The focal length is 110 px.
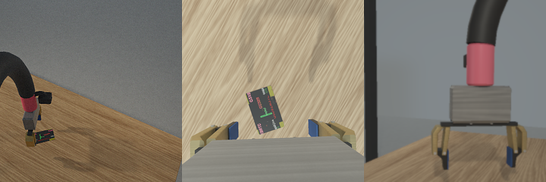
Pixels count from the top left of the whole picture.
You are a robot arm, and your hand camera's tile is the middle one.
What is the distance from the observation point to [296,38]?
21.7 centimetres

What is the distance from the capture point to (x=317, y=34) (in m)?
0.217

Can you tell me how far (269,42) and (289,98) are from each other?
0.384ft

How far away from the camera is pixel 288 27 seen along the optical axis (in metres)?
0.217

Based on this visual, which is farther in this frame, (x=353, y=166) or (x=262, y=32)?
(x=262, y=32)

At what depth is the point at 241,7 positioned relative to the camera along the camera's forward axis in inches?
8.56

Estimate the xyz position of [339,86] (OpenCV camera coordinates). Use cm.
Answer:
(13.1, -0.9, 21.7)

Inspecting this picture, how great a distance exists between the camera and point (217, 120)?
21.9 cm

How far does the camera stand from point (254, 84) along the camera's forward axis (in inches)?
8.59

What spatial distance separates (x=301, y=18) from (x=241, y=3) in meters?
0.119

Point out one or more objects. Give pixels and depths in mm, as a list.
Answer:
- card (264, 110): 218 mm

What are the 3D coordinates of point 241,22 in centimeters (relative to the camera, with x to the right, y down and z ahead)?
(-6.1, -13.2, 21.8)

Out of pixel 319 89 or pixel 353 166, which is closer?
pixel 353 166

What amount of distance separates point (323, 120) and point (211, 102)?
0.733 feet

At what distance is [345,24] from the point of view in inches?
8.51

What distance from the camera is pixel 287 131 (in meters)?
0.218

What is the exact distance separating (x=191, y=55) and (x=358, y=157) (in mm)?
281
